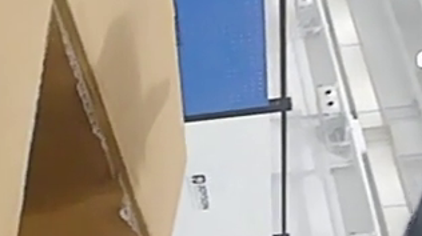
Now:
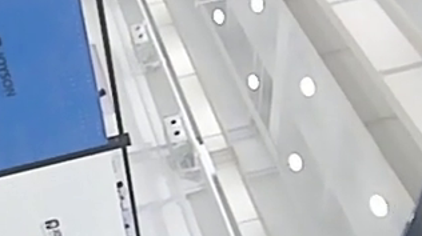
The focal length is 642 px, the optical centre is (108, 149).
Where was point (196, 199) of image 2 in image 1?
[341, 174]
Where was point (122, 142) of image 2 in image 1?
[282, 105]
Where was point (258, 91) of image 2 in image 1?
out of view
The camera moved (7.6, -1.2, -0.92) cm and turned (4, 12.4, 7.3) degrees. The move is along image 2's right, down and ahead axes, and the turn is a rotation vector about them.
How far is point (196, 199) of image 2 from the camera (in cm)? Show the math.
Match in image 1: (341, 174)
Lens distortion: small
Without the rotation = (341, 174) rotated by (-4, -12.4, -7.3) degrees = (198, 197)
Disparity in x = 198 - 196 = 2 px, too small to triangulate
Depth ≈ 770.2 cm
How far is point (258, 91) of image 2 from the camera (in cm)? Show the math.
Match in image 1: out of view, so can't triangulate
Depth ≈ 817.3 cm
